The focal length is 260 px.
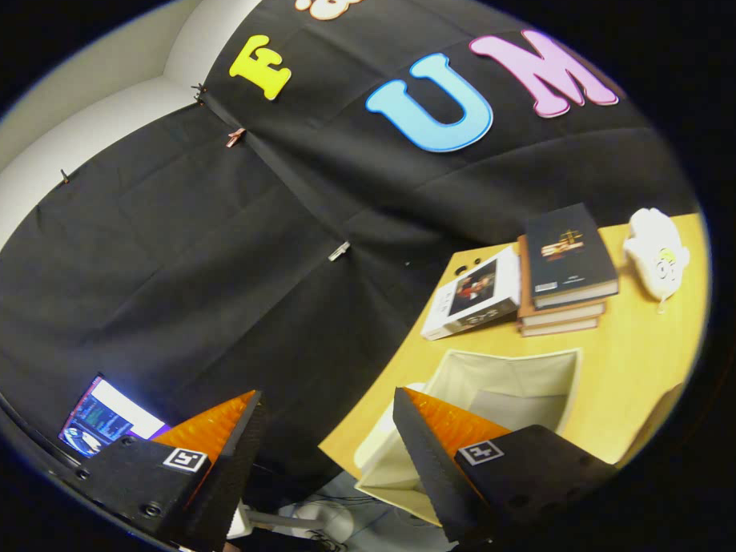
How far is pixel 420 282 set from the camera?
110.5 centimetres

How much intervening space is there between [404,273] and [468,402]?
0.788 meters

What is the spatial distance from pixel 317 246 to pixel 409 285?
435 mm

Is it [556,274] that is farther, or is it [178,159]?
[178,159]

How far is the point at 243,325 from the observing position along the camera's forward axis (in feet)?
2.721

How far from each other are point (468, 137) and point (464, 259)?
466mm

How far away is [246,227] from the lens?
3.010ft

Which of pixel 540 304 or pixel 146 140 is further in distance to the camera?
pixel 146 140

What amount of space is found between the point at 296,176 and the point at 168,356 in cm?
94.0

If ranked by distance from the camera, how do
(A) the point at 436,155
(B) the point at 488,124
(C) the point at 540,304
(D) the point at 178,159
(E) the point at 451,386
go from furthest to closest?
(D) the point at 178,159 > (A) the point at 436,155 > (B) the point at 488,124 > (C) the point at 540,304 > (E) the point at 451,386

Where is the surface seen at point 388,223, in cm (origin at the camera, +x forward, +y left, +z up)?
(100.6, -8.1, 23.6)

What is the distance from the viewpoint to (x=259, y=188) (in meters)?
0.985

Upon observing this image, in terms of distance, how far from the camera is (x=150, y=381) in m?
0.577

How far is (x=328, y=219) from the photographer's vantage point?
42.78 inches

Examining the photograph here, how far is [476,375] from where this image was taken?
34.4 cm

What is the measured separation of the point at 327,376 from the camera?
95.3 cm

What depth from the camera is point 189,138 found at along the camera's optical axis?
83.1 centimetres

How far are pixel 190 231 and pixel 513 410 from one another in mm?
1086

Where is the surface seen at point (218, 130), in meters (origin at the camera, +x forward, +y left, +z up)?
(0.921, 0.676, 0.821)

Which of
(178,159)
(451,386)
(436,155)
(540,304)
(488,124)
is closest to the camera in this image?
(451,386)

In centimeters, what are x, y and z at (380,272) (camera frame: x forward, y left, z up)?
(114.7, -5.7, 1.6)

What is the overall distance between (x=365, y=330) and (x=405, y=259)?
1.248 ft

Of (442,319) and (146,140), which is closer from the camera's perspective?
(442,319)
